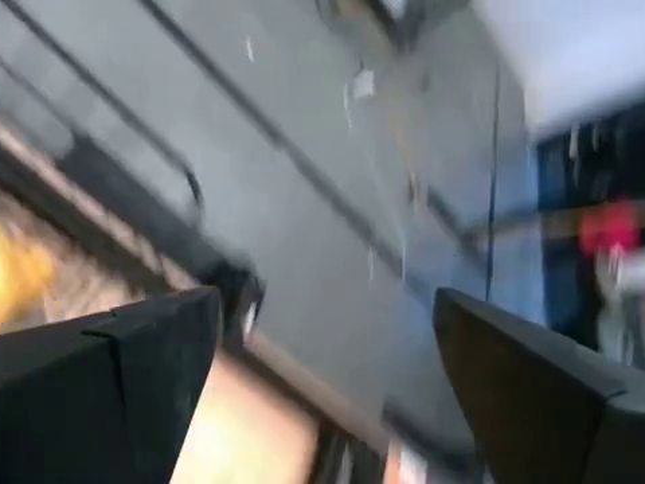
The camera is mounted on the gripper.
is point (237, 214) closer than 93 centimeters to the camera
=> yes
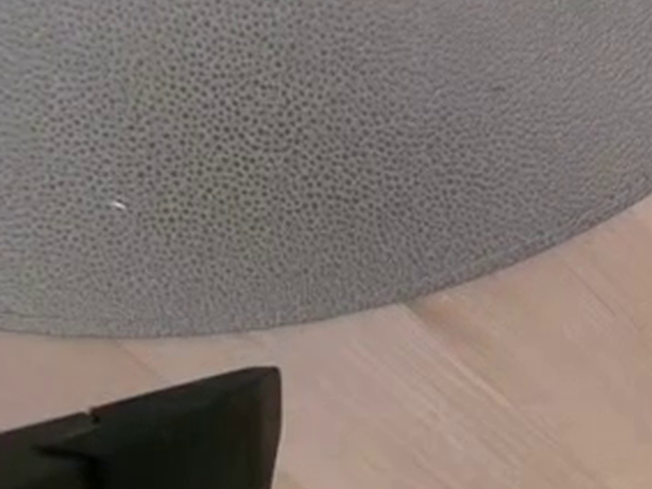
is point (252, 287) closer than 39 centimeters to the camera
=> yes
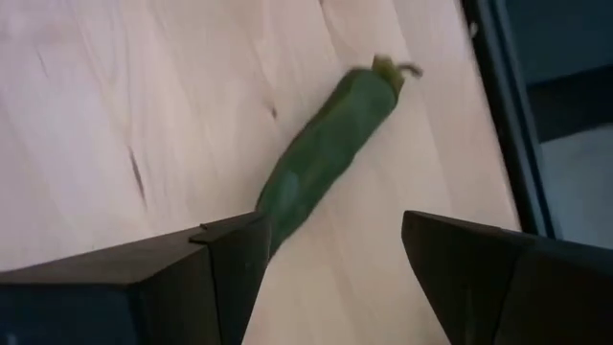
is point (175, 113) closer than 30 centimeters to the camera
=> yes
